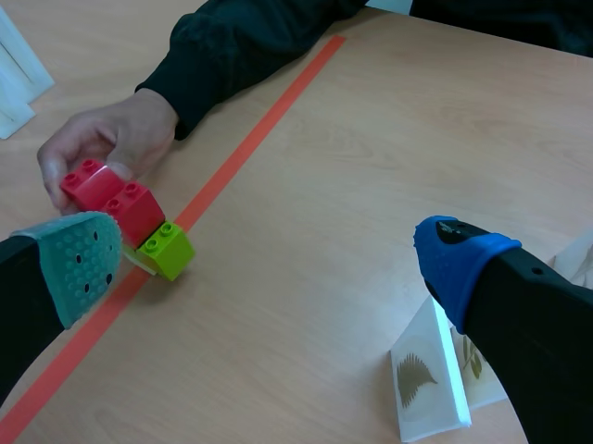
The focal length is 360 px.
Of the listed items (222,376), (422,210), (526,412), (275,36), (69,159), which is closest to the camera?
(526,412)

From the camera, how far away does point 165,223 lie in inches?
11.40

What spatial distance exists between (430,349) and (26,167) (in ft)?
1.504

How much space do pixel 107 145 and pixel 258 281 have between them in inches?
7.46

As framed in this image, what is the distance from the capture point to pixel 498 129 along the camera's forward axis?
422 millimetres

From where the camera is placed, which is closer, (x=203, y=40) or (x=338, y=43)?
(x=203, y=40)

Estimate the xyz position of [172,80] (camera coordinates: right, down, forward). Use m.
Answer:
(-0.139, -0.151, 0.386)

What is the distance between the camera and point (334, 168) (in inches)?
15.60

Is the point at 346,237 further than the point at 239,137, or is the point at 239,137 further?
the point at 239,137

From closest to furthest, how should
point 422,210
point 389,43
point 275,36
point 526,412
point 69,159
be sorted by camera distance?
point 526,412 → point 69,159 → point 422,210 → point 275,36 → point 389,43

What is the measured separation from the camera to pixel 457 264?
0.304ft

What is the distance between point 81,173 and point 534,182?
42.5 cm

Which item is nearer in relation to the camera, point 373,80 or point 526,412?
point 526,412

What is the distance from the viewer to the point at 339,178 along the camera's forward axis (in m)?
0.389

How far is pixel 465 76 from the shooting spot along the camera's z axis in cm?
47.6

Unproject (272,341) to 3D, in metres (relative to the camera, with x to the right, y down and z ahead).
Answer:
(-0.024, 0.100, 0.299)

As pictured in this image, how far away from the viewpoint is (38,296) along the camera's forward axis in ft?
0.267

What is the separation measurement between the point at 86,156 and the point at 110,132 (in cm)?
3.1

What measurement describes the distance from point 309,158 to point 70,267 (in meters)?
0.333

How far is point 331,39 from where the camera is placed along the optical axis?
530 millimetres

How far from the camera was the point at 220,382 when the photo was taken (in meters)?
0.282

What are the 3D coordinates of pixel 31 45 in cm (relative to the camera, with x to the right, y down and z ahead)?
(-41.4, -26.7, 54.5)

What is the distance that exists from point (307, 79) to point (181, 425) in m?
0.415
